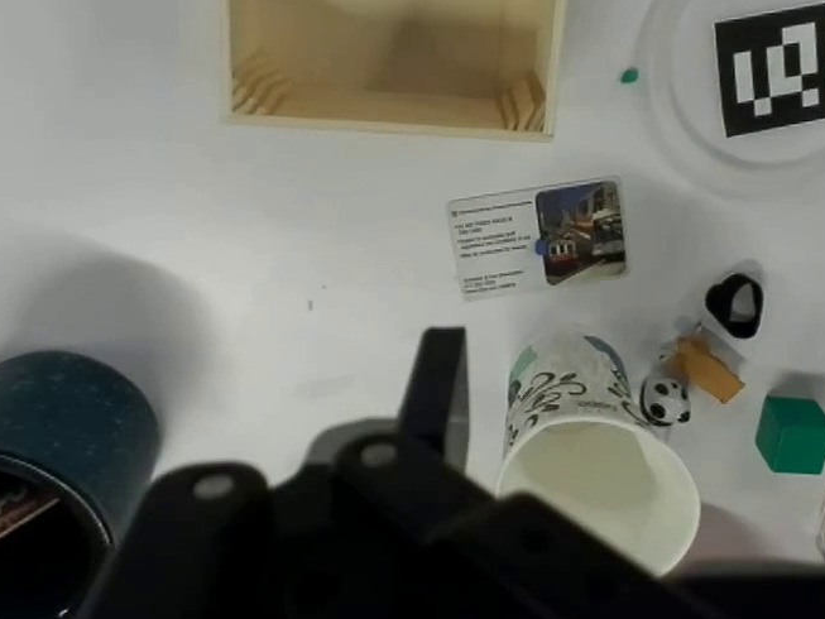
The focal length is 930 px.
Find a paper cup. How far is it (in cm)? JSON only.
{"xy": [593, 461], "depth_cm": 47.9}
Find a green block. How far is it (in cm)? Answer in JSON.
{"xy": [795, 423], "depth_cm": 49.2}
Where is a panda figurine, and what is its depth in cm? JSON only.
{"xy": [666, 396], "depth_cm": 48.5}
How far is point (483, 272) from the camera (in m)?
0.466
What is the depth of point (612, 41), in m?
0.429
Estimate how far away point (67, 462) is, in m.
0.390
